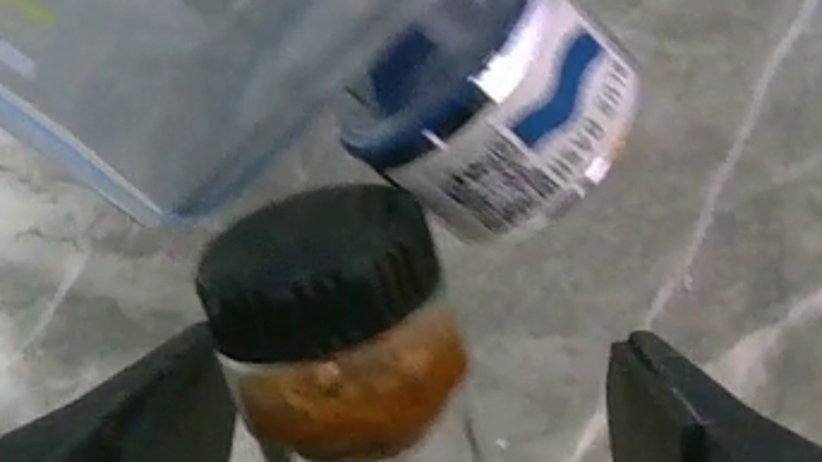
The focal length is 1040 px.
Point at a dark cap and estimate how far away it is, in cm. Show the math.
Pixel: (319, 269)
Opposite edges: (207, 313), (430, 234)
Size in the image = sqrt((430 - 207)^2 + (313 - 234)^2) = 237 px
Physical size: about 2.8 cm
Distance from the camera = focal length * physical size / size in the image = 1040 * 2.8 / 237 = 12.3 cm
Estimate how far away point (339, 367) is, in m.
0.12
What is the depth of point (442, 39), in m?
0.11
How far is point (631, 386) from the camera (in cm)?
12.6
